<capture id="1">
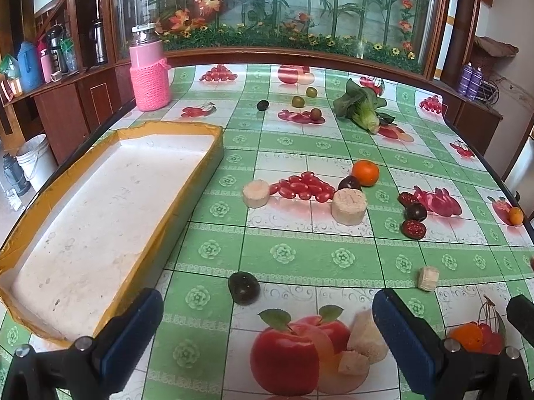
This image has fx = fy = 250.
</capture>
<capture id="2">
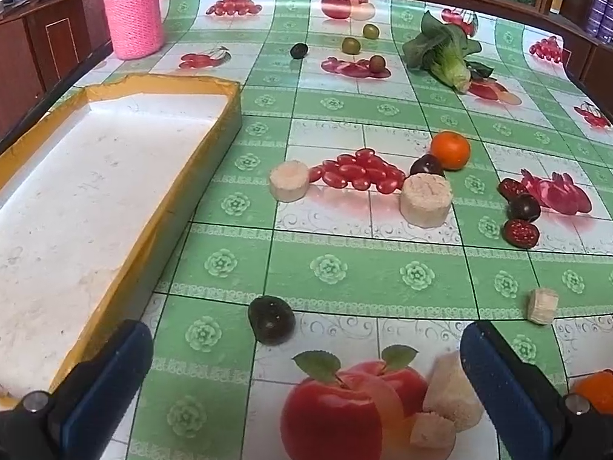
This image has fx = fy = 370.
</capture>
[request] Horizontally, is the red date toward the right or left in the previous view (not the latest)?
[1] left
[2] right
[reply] [2]
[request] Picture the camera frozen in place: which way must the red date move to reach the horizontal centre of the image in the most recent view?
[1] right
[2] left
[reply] [2]
